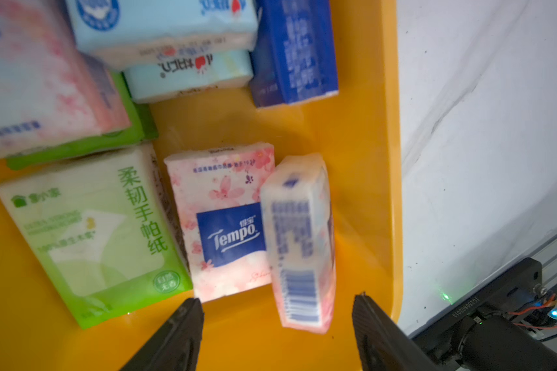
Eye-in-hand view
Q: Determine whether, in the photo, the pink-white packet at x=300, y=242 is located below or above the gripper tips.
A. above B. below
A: A. above
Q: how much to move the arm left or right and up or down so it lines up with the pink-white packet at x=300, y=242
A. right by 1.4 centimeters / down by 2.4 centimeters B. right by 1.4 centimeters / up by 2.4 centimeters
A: B. right by 1.4 centimeters / up by 2.4 centimeters
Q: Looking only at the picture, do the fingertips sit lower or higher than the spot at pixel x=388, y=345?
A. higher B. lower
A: A. higher
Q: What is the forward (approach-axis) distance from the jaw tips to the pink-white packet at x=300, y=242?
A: 0.9 centimeters
